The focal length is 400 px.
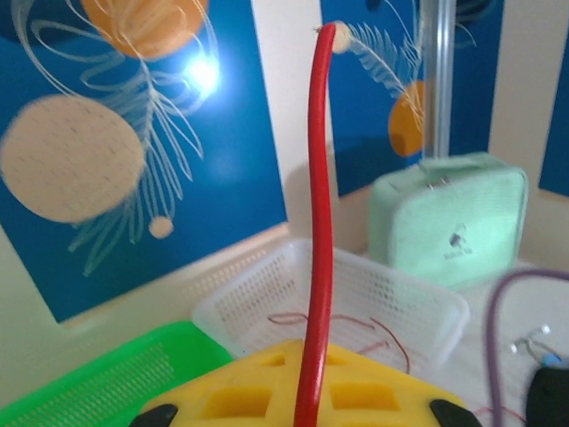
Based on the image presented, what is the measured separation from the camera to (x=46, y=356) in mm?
609

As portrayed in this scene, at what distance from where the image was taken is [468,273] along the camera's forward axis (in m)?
0.689

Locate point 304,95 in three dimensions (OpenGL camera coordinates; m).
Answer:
(0.035, 0.206, -0.690)

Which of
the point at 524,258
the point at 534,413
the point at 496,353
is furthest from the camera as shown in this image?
the point at 524,258

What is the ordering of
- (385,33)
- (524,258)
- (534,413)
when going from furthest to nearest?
(524,258)
(385,33)
(534,413)

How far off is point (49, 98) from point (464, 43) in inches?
28.61

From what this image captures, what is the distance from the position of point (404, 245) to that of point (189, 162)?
363 millimetres

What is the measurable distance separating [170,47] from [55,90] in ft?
0.518

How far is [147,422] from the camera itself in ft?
0.197

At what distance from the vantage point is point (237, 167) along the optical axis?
26.44 inches

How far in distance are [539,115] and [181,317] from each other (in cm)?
74.1

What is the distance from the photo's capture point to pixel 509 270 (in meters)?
0.729

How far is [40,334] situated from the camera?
1.943 ft

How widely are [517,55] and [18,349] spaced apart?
3.090 feet

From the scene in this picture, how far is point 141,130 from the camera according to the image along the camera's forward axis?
570 millimetres

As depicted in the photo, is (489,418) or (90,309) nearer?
(489,418)

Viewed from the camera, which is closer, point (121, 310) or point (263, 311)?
point (121, 310)

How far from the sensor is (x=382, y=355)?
23.75 inches

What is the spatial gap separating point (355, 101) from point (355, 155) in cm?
10.7

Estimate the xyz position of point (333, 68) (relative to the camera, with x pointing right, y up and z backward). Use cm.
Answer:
(8.8, 25.9, -70.3)

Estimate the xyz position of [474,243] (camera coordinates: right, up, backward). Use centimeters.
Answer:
(32.3, -5.1, -65.9)

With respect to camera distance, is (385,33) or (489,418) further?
(385,33)

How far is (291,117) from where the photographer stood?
69.2 cm
